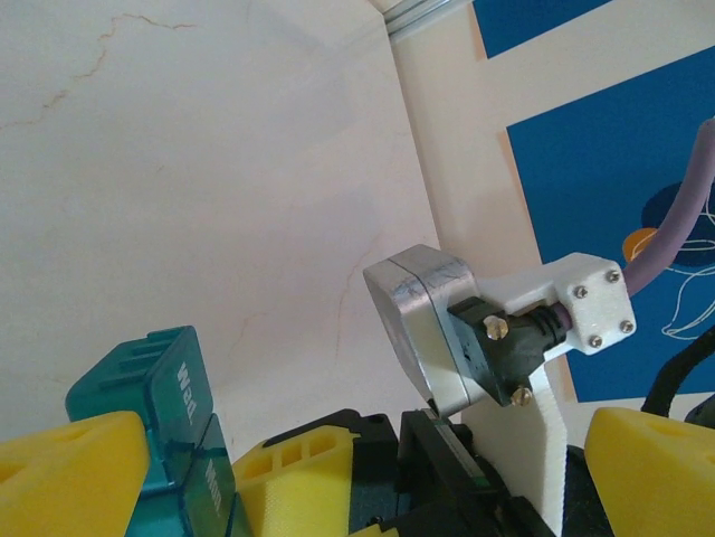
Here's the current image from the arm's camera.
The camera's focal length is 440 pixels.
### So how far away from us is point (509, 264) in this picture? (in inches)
26.1 in

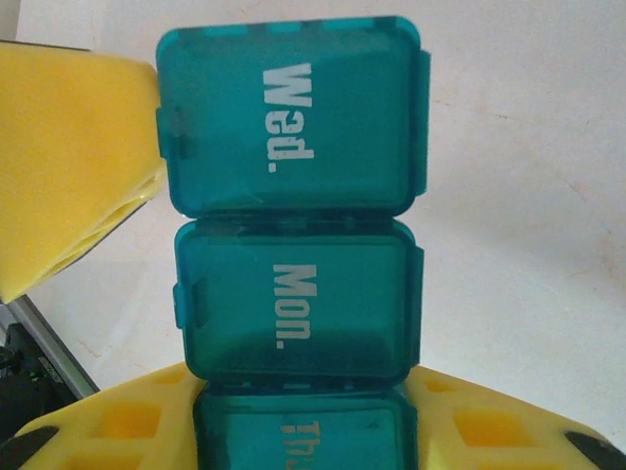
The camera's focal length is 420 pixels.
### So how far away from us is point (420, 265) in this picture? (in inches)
2.6 in

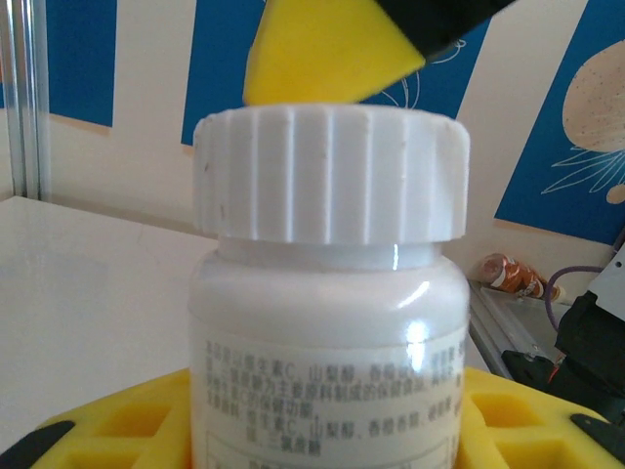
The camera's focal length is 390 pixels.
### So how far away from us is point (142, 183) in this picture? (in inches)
25.2 in

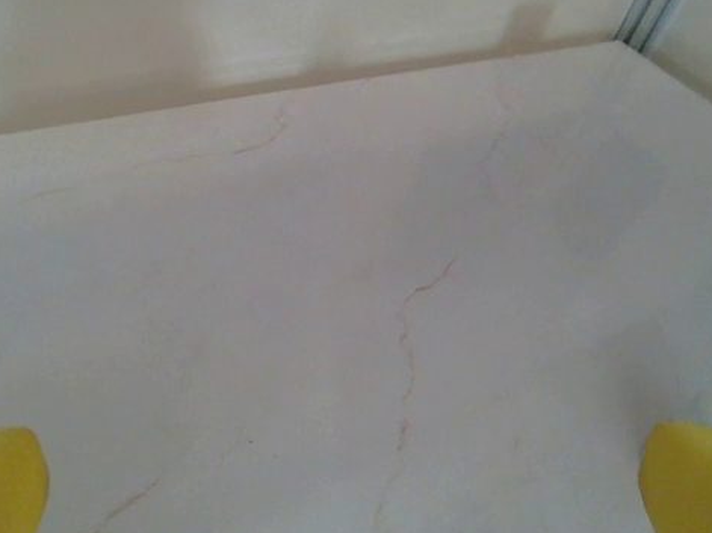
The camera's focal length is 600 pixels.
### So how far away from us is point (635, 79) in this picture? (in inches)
24.9 in

